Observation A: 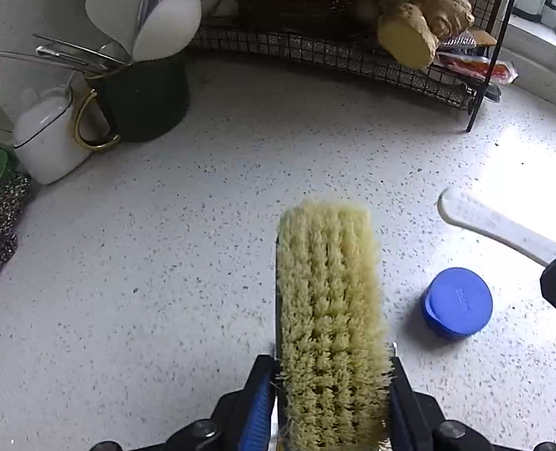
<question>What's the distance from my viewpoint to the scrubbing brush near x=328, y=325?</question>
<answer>93 millimeters</answer>
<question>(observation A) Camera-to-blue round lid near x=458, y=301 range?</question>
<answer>180 millimeters</answer>
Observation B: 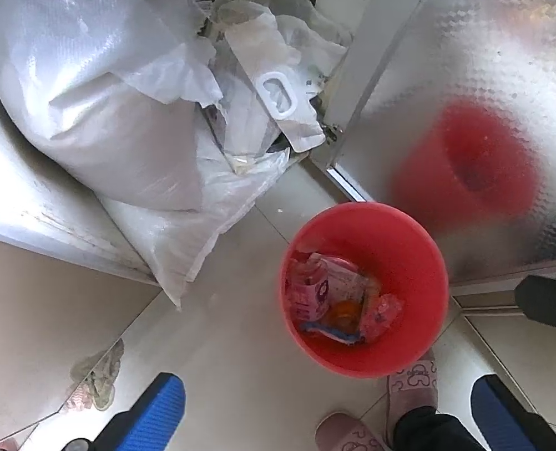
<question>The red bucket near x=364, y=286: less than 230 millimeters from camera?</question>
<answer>No</answer>
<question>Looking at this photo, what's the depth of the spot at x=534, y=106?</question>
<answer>209 millimeters</answer>
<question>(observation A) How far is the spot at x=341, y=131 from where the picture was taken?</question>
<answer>289 millimeters</answer>
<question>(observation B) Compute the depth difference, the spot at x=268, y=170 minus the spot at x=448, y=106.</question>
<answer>223 millimeters</answer>
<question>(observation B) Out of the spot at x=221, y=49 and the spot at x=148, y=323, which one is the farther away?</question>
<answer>The spot at x=148, y=323</answer>
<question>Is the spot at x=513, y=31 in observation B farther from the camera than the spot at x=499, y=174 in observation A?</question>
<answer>No</answer>
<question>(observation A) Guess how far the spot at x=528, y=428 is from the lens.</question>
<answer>144 millimeters</answer>
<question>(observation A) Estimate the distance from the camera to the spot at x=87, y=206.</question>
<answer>276 millimeters</answer>
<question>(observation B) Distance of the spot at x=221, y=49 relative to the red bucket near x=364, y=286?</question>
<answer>435 millimeters</answer>
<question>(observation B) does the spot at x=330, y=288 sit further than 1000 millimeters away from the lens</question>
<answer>No</answer>
